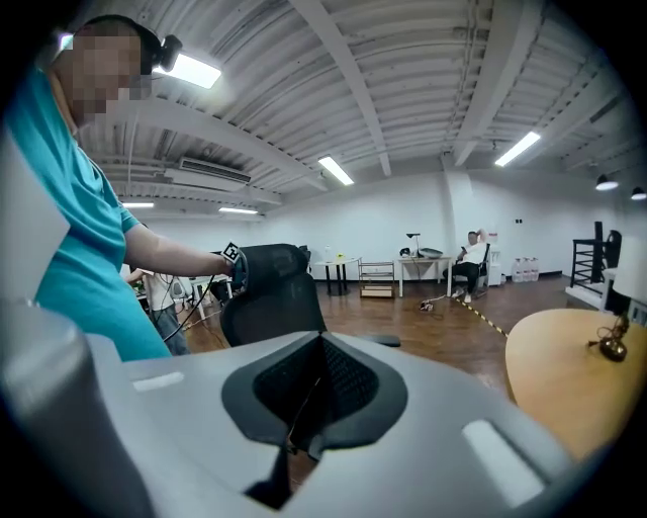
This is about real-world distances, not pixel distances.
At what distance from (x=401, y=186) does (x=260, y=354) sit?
390.3 cm

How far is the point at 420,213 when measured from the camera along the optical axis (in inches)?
114.96

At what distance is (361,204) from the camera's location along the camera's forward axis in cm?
347.3

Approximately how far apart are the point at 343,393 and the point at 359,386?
2.0cm

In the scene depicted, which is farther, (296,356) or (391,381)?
(296,356)

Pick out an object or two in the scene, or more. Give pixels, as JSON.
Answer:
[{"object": "table", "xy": [571, 379]}, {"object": "chair", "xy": [270, 298]}]

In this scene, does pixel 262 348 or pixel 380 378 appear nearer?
pixel 380 378

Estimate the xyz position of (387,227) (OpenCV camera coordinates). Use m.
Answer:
(1.606, -0.615, 3.247)

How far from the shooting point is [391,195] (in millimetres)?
3164

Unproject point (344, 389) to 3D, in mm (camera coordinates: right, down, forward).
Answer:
(17, 80, 74)

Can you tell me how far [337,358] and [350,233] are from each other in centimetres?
367.2

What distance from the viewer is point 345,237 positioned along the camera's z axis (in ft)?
12.072

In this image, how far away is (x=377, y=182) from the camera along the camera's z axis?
3276 mm

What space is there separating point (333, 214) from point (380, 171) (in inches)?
61.48

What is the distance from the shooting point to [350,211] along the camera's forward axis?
3.600 metres

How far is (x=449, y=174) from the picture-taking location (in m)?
2.433

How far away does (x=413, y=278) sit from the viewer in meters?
2.991
